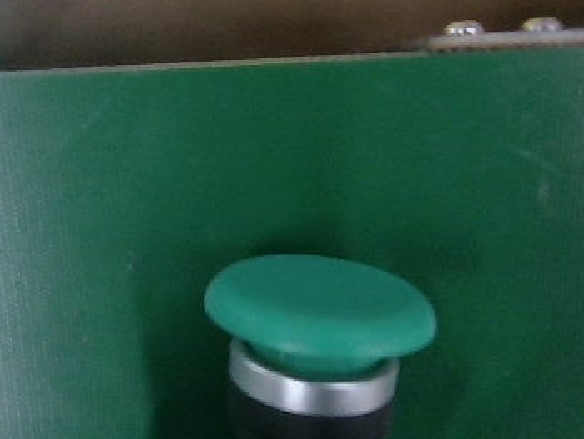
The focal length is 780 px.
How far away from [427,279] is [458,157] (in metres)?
0.02

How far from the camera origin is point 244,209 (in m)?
0.14

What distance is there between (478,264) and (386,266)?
0.057 ft

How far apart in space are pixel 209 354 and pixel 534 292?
63 mm

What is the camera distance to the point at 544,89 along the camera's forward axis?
0.15 metres

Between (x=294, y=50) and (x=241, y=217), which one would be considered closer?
(x=241, y=217)

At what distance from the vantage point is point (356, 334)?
0.13 meters

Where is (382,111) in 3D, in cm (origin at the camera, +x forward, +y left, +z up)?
(14.4, -1.6, 1.9)

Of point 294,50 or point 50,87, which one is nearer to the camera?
point 50,87

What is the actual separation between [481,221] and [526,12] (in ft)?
0.29

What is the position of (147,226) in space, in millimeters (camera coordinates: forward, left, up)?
(144, 27, -1)

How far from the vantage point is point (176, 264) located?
14.5cm

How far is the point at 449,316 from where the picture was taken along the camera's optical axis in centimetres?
15.3

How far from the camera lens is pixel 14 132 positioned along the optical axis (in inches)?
5.45

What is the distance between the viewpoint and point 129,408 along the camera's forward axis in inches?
5.88

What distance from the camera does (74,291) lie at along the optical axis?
144 millimetres

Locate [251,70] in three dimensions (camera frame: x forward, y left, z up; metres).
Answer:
(0.141, 0.007, 0.026)

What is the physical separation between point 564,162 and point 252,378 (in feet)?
0.23

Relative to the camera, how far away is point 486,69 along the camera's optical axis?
14.5cm

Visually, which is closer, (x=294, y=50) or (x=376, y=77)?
(x=376, y=77)

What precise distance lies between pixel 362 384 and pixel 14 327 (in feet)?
0.22
